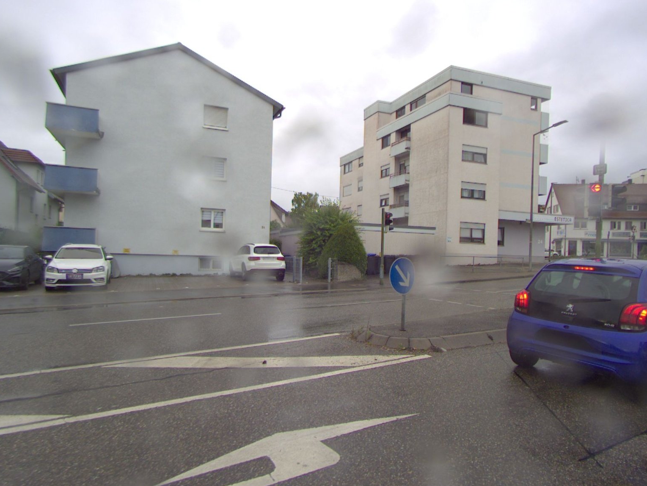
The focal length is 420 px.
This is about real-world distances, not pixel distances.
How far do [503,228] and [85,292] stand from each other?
3358 centimetres

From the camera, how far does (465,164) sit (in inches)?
1306

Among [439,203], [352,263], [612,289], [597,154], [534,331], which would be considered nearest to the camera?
[612,289]

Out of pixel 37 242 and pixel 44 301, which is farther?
pixel 37 242

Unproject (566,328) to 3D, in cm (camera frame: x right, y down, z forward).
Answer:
(273, 93, 482)

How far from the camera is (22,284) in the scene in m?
12.6

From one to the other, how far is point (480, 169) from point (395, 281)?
29.6m

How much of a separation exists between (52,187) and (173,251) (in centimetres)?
599

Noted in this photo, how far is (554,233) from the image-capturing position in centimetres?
7576

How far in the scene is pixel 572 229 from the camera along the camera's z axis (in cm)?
7295

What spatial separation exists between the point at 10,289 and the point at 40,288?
2.63ft

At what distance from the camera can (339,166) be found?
54674 mm

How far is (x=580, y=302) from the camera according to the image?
191 inches

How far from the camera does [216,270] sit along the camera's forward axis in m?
22.0

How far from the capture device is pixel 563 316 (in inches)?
194

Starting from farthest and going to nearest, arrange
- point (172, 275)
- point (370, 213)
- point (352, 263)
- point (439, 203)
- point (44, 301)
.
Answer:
point (370, 213) > point (439, 203) > point (172, 275) > point (352, 263) > point (44, 301)

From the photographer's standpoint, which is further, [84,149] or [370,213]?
[370,213]

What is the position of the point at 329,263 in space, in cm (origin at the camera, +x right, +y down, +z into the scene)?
(25, 88, 1860)

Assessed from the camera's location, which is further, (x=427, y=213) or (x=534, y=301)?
(x=427, y=213)

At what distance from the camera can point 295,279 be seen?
59.4 feet

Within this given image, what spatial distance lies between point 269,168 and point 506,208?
21.7m

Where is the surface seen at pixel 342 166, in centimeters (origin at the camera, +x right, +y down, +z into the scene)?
(238, -945, 5429)

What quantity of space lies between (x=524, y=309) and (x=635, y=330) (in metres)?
1.14
